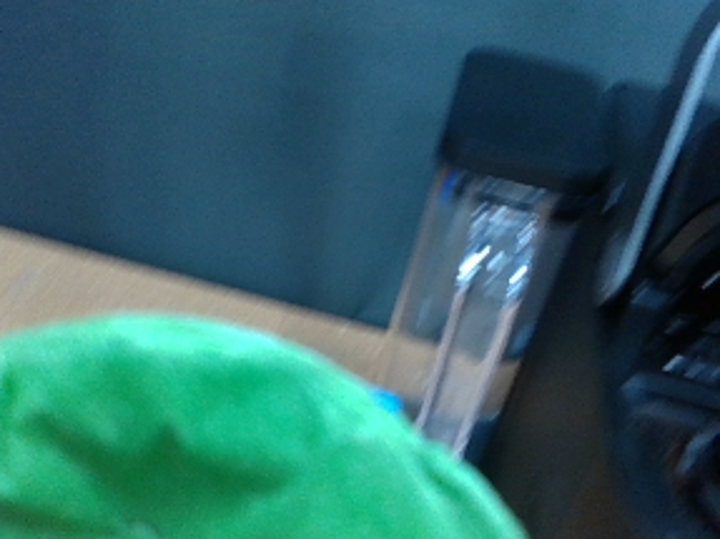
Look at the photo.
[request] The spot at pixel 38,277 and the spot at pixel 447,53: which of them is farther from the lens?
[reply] spot at pixel 38,277
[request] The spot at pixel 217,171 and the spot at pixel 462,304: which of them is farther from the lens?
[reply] spot at pixel 217,171
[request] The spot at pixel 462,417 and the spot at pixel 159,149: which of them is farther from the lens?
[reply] spot at pixel 159,149
